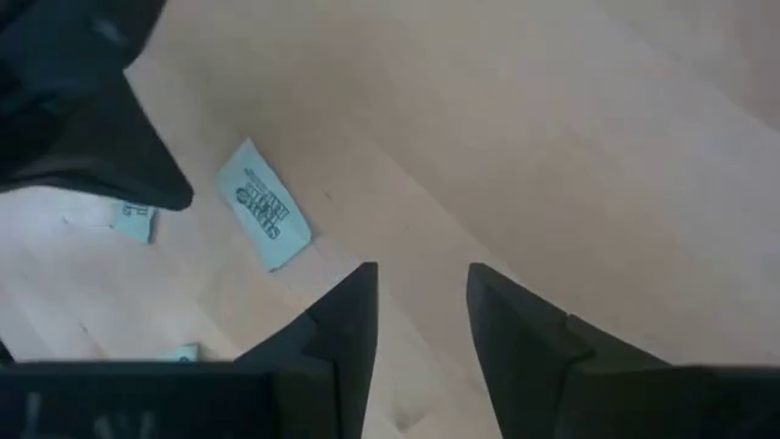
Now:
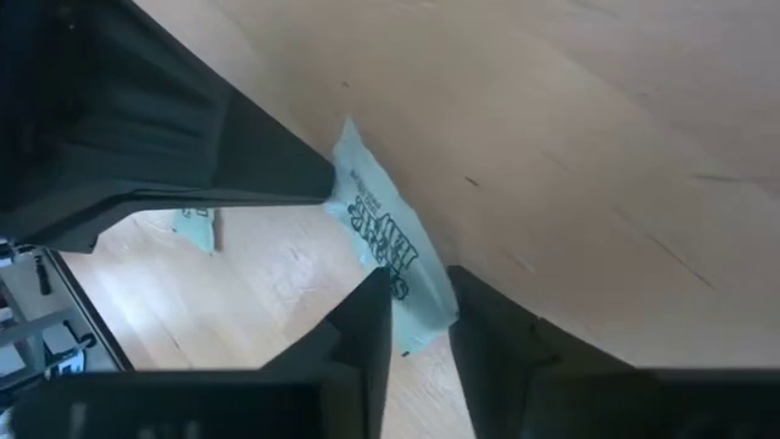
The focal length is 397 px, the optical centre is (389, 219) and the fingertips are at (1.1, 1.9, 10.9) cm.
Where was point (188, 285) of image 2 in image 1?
[112, 270]
